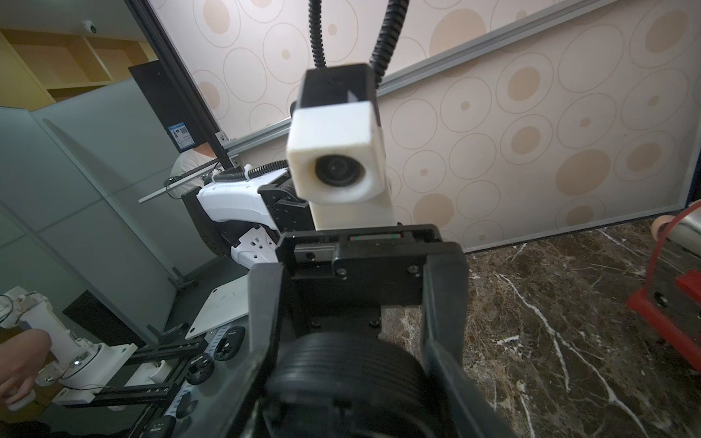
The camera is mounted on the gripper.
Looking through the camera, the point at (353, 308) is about 16 centimeters away.
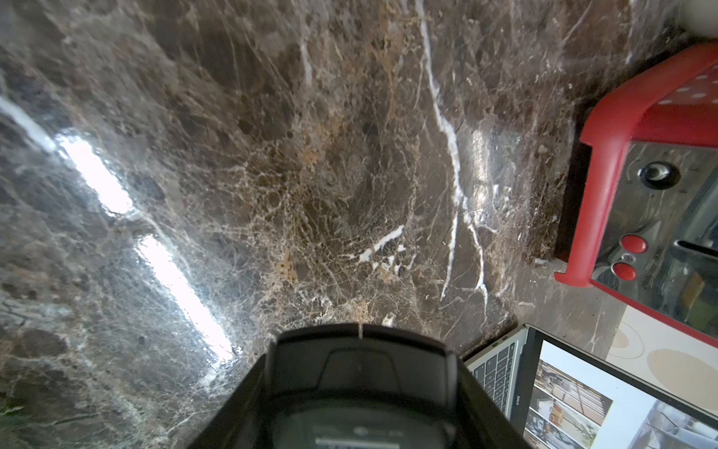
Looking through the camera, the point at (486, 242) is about 22 centimeters away.
